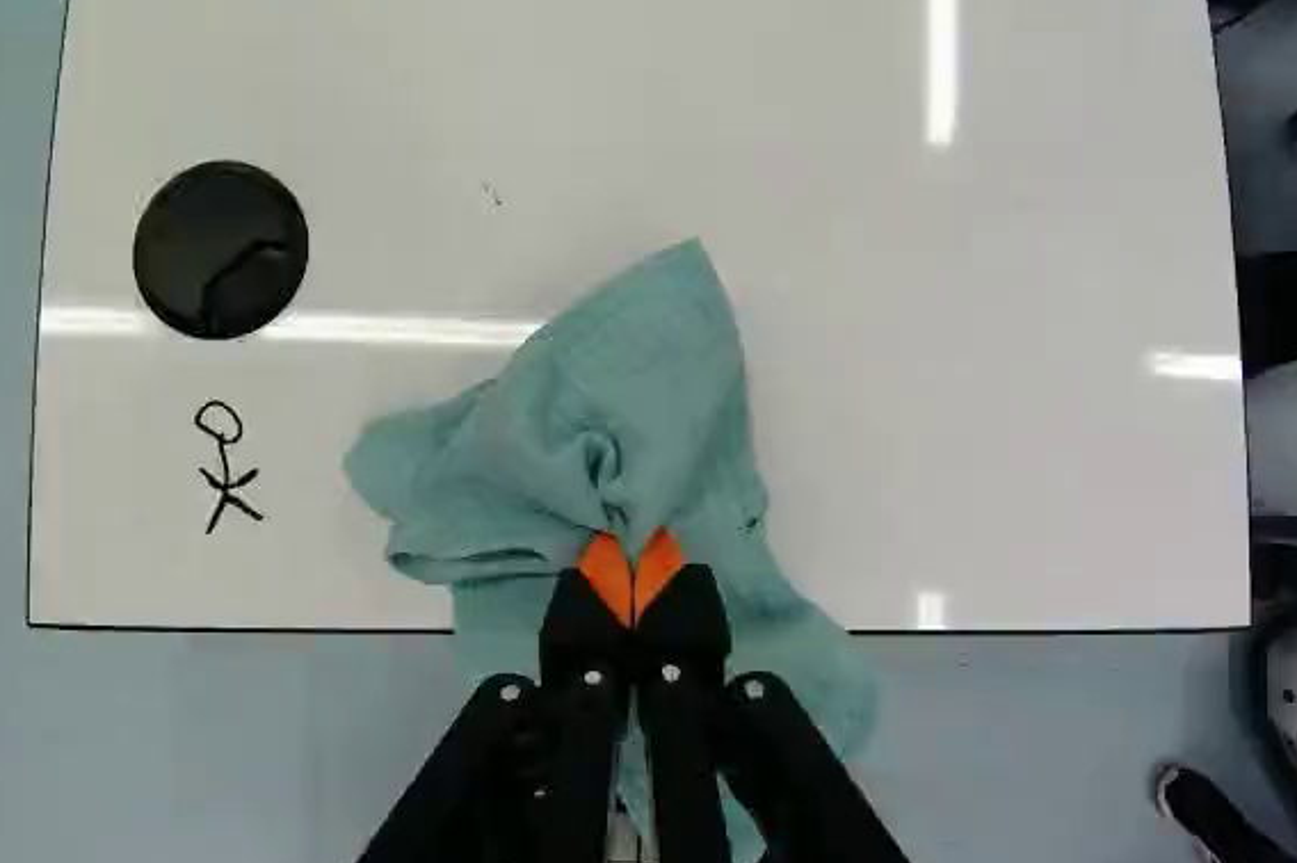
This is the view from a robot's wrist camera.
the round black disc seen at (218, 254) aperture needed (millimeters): 90
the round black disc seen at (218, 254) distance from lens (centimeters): 27.1
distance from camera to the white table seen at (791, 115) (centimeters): 27.0
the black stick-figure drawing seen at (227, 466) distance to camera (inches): 10.6
